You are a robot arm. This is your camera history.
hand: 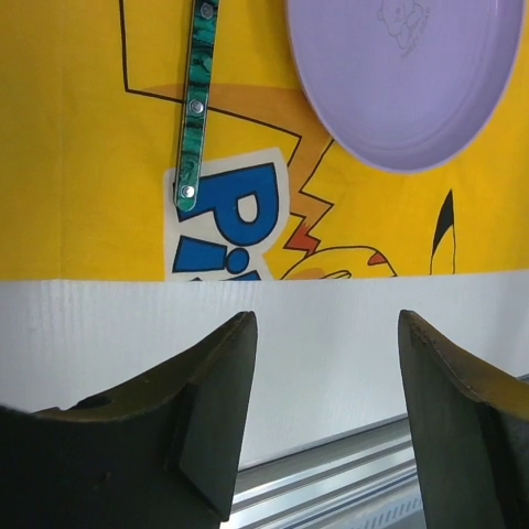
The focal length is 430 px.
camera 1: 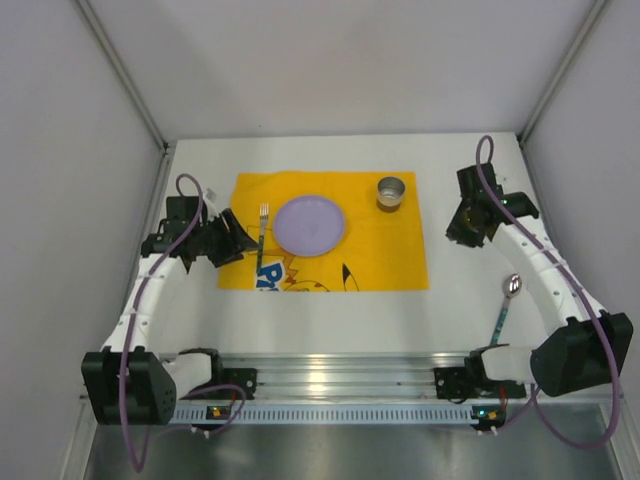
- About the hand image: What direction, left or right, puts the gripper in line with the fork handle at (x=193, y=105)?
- Left
